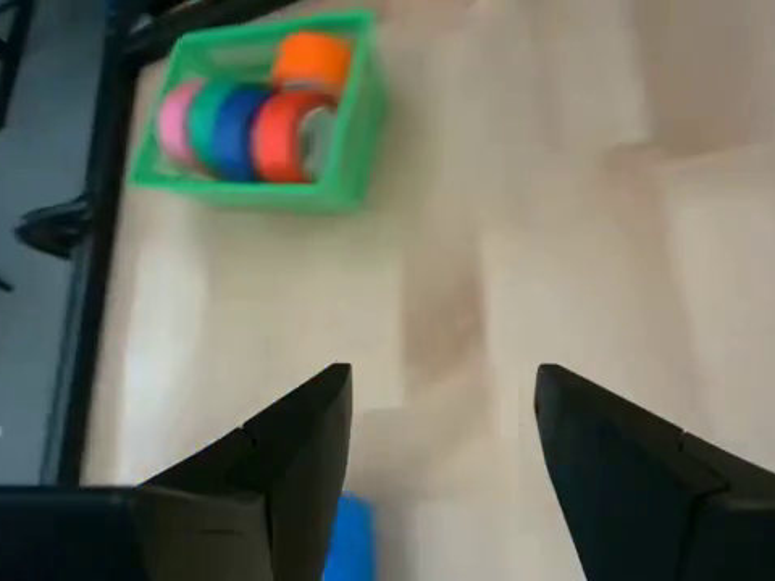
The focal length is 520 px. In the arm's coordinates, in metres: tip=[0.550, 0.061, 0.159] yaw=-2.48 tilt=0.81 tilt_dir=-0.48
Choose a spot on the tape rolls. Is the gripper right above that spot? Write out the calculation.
Tape rolls: at (247, 126)
Spot straight below the gripper: (553, 448)
Error right in the picture ≈ -0.137 m
Error up in the picture ≈ 0.173 m
Picture right, in the arm's axes = (cos(yaw), sin(yaw)) = (cos(-2.48), sin(-2.48)) = (-0.789, -0.614)
Picture up, in the arm's axes = (-sin(yaw), cos(yaw)) = (0.614, -0.789)
Move = error right × picture right + error up × picture up = -0.137 × (-0.789, -0.614) + 0.173 × (0.614, -0.789) = (0.214, -0.052) m
New position = tip + move = (0.550, 0.061) + (0.214, -0.052) = (0.764, 0.009) m
Length of the move = √(0.214² + (-0.052)²) = 0.220 m
Lined up (within 0.02 m)? 0.220 ≥ 0.02, so no
